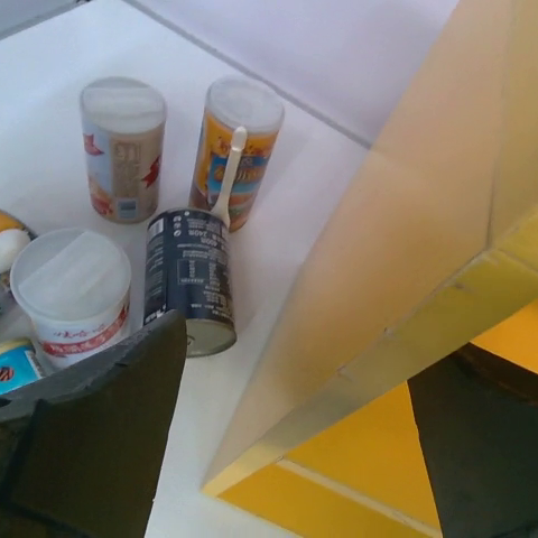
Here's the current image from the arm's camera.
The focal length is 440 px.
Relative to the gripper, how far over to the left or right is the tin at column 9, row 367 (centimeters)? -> 18.9cm to the left to line up with the tin at column 9, row 367.
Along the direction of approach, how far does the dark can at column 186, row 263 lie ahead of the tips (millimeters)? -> I'd say 138mm.
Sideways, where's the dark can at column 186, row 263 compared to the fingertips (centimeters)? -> For the dark can at column 186, row 263: 8.5cm to the left.
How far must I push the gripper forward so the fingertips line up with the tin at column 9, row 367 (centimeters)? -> Around 4.9cm to go.
